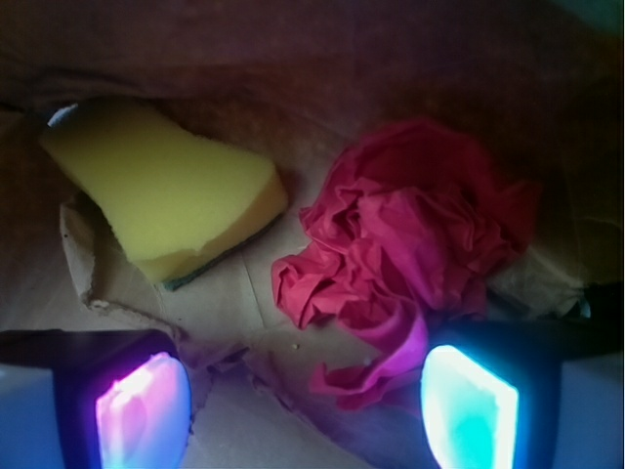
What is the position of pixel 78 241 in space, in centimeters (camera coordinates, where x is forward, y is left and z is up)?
(8.8, 6.2, -0.1)

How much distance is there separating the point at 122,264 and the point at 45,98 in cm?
4.8

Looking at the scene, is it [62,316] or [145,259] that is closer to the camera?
[145,259]

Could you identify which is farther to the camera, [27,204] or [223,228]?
[27,204]

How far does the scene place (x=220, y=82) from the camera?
0.082 m

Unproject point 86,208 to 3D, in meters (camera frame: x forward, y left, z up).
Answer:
(0.093, 0.063, 0.009)

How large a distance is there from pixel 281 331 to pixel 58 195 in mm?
97

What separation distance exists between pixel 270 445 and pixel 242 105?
0.095 m

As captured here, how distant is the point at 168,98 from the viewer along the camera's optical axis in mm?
86

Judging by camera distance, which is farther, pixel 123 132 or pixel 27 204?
pixel 27 204

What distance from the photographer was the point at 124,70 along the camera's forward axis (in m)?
0.072

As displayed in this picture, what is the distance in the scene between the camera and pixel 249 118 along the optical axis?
3.81 inches

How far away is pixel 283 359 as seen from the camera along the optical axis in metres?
0.087

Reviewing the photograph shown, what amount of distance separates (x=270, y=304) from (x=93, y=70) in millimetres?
74

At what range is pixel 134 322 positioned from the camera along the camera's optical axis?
9.9 centimetres

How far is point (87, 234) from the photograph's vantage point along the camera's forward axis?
3.58 inches

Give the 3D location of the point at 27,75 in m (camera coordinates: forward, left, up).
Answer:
(0.065, 0.060, 0.036)

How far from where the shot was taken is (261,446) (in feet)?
0.273

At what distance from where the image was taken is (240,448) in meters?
0.084

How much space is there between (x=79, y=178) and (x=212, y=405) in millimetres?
71

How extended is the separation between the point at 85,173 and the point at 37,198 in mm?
50
